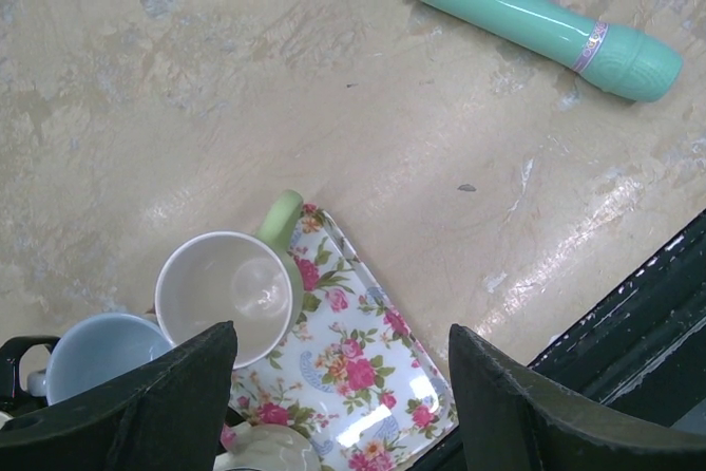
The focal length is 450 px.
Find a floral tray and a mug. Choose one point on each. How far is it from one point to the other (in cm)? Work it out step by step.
Floral tray: at (347, 382), depth ≈ 36.3 cm
Mug: at (229, 279), depth ≈ 27.9 cm
Difference across the image ≈ 11.1 cm
Depth difference = 36.3 - 27.9 = 8.4 cm
Distance = √(difference across the image² + depth difference²) = √(11.1² + 8.4²) = 13.9 cm
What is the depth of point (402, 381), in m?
0.363
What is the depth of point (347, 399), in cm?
36.3
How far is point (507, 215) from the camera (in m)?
0.365
